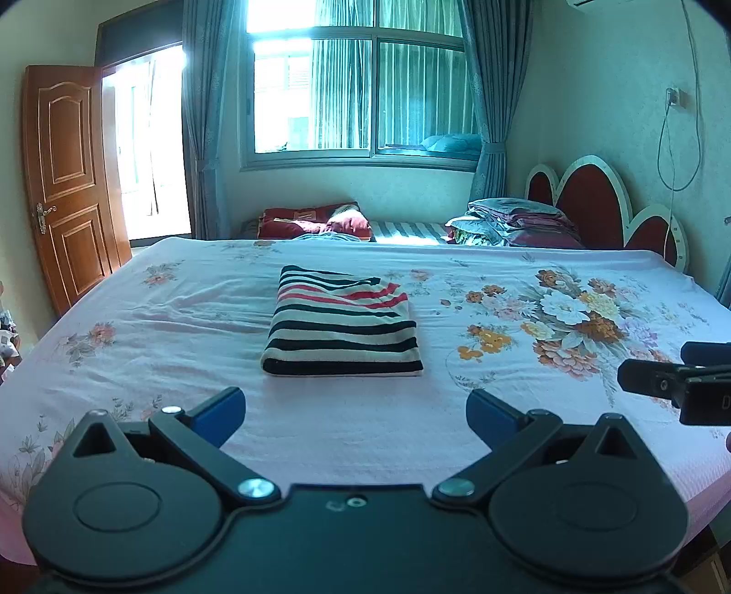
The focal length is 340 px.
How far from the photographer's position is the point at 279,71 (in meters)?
1.831

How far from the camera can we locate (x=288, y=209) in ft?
6.780

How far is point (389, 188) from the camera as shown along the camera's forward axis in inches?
84.73

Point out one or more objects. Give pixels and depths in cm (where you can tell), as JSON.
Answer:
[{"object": "red pillow", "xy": [315, 222], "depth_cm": 190.1}, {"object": "wooden door", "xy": [68, 182]}, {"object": "headboard", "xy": [594, 201], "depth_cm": 143.9}, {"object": "curtained window", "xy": [360, 92]}, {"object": "striped garment", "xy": [343, 329], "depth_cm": 47.9}, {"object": "floral bedsheet", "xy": [533, 384], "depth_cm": 42.8}]

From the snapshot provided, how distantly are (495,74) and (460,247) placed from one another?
1699 mm

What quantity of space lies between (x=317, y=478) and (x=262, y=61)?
7.969 feet

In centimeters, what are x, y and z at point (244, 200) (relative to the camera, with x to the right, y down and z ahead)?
(-74.5, -72.4, 208.6)

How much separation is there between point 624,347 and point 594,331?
74 millimetres

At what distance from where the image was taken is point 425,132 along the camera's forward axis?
6.876 feet

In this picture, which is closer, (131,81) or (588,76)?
(588,76)

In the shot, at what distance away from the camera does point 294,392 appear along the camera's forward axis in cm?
41.5

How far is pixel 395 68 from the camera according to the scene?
185.5cm

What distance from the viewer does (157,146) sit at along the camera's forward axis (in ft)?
10.045

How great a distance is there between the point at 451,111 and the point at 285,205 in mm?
1326

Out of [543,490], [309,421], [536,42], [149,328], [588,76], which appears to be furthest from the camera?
[536,42]

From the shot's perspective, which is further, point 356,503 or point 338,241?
point 338,241

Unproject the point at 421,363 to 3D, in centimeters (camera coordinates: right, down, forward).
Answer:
(8.6, 7.2, 45.5)

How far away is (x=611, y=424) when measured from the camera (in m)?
0.073
